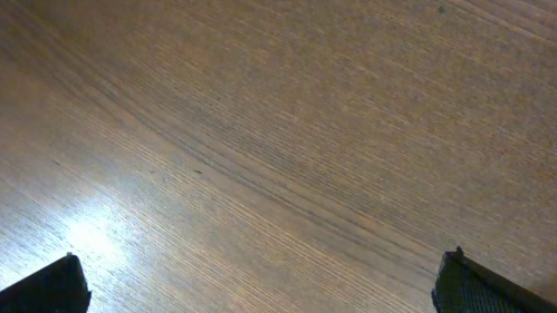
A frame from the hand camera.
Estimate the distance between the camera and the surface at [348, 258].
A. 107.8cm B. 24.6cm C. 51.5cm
B

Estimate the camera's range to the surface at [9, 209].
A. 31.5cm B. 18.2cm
A

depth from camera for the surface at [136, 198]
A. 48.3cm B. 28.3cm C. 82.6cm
B

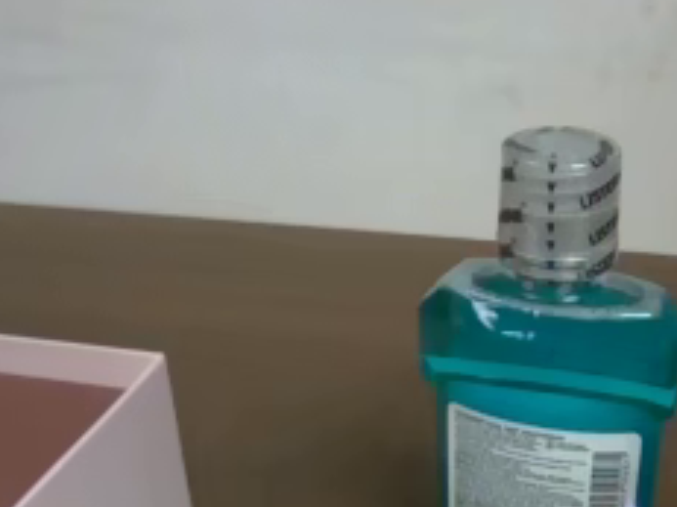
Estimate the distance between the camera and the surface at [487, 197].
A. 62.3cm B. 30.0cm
A

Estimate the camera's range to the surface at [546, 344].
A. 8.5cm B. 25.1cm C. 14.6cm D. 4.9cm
B

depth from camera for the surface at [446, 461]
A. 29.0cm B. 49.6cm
A

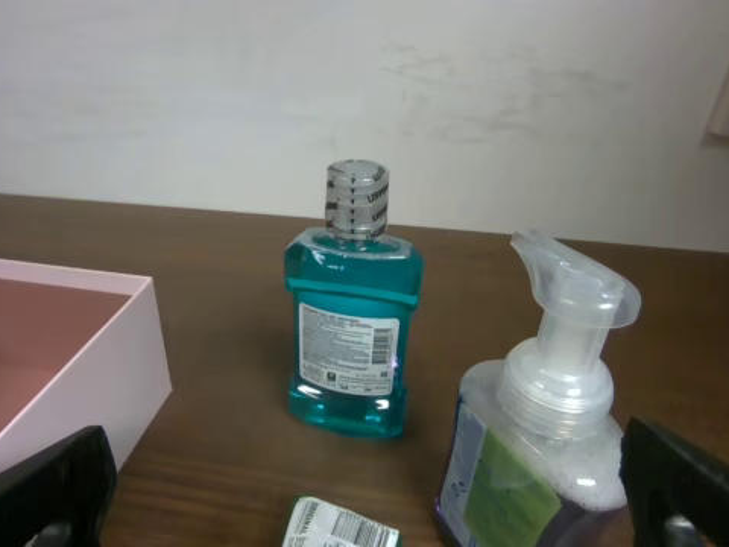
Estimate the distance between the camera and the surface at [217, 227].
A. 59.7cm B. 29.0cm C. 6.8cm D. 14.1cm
A

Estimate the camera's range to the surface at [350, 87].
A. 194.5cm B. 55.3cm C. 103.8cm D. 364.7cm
B

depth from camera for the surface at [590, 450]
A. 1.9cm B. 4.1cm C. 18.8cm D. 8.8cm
C

